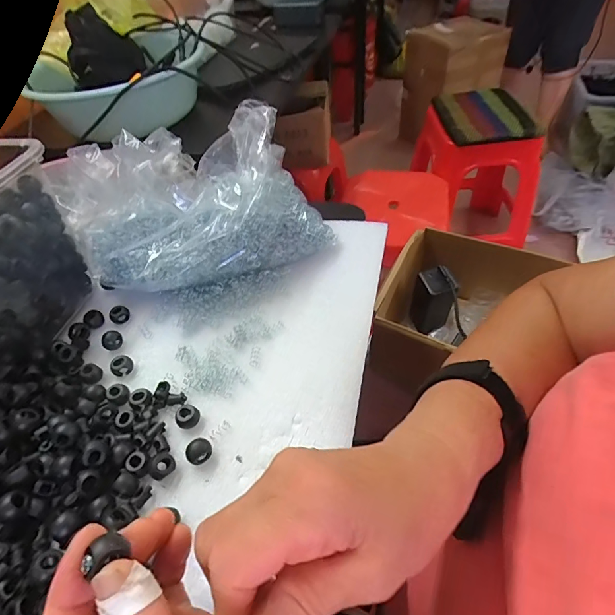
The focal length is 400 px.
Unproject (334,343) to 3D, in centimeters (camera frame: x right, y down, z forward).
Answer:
(2.4, 3.1, 34.6)

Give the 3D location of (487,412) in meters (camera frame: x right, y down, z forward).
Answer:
(0.106, 0.061, 0.233)

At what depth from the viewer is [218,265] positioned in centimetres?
36.9

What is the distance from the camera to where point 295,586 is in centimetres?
16.4

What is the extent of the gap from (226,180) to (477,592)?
13.81 inches

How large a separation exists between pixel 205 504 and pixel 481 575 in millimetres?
177

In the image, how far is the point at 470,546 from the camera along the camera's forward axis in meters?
0.253

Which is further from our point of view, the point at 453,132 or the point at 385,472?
the point at 453,132

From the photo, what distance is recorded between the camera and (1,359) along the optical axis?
1.043 feet

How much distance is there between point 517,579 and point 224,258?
30.8 cm

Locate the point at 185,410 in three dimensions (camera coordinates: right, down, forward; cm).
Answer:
(-9.2, 7.7, 29.8)

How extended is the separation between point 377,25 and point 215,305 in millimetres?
2238

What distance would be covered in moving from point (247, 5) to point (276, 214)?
1165 mm

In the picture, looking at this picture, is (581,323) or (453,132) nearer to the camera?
(581,323)

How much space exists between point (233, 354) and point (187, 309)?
0.073 metres

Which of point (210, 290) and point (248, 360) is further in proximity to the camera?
point (210, 290)

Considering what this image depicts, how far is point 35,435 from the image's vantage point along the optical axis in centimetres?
27.7

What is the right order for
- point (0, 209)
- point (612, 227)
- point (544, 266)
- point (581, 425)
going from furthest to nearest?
point (612, 227) > point (544, 266) > point (0, 209) > point (581, 425)

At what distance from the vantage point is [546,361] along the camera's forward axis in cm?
27.3

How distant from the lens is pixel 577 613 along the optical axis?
18.1 centimetres

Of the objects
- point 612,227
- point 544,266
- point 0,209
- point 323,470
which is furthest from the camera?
point 612,227

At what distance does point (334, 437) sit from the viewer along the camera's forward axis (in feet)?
0.948

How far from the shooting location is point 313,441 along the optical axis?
28.8 centimetres
